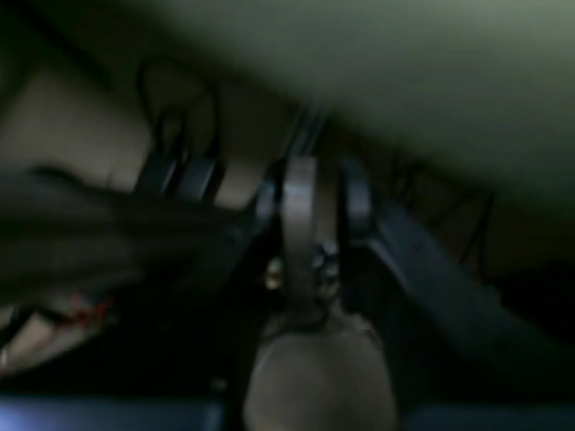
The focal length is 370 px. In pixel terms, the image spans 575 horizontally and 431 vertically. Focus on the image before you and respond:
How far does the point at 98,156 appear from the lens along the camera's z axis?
2.258ft

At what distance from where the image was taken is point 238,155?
637 millimetres

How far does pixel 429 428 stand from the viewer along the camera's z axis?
0.120ft

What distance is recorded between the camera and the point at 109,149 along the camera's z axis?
2.246 ft
